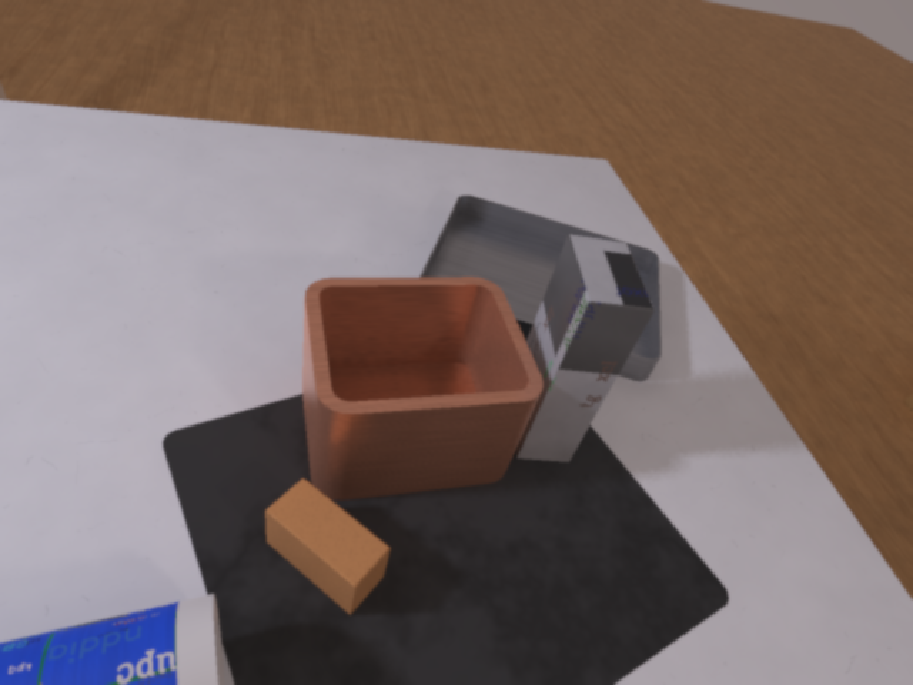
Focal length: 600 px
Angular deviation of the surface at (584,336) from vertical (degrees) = 0
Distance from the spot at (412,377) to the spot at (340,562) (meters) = 0.17
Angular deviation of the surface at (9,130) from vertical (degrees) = 90
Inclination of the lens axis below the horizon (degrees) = 43
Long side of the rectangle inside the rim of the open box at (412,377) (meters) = 0.12
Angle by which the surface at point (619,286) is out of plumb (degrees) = 90
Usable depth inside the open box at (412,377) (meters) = 0.08
